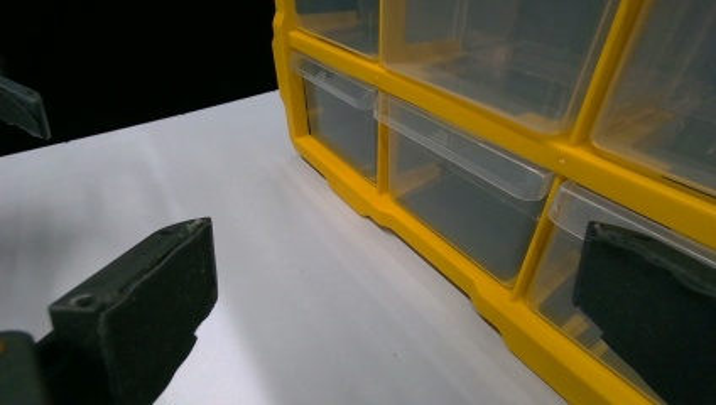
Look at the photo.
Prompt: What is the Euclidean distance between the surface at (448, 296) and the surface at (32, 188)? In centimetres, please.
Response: 39.4 cm

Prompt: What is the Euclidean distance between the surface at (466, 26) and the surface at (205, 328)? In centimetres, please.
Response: 21.6 cm

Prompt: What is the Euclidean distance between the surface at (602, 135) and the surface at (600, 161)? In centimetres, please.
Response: 0.9 cm

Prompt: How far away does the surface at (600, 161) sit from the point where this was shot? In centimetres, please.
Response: 13.5 cm

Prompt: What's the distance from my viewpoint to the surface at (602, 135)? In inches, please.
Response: 5.2 in

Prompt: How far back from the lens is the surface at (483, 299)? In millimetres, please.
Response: 206 mm

